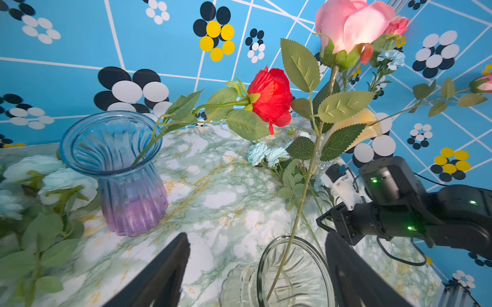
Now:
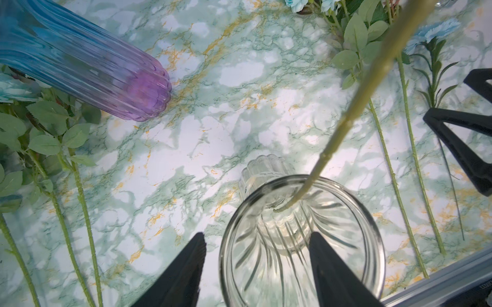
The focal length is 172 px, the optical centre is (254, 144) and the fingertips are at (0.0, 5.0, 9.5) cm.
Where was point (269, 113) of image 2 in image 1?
[241, 228]
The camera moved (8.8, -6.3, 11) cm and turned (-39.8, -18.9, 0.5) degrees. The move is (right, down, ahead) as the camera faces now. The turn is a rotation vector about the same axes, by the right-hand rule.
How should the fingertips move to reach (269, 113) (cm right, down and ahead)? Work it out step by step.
In image 1: (241, 228)
Lens distortion: small
Without the rotation = (241, 228) rotated by (39.8, 18.9, -0.5) degrees = (300, 101)
Disparity in x = 300 - 269 = 31 px
Pixels from centre = 300 - 254 = 46 px
Depth = (focal length * move right - pixels from centre * move ahead) / disparity = (172 * 8.8 - 46 * 11) / 31 = (1513.6 - 506) / 31 = 1007.6 / 31 = 32.5 cm
Right of the camera ~ 2.8 cm
Down from the camera ~ -5.5 cm
From the fingertips = (right, down, depth) - fingertips = (2.8, -5.5, 32.5) - (0.0, 5.0, 9.5) = (2.8, -10.5, 23.0) cm
If I closed now, would that point be between the fingertips? no
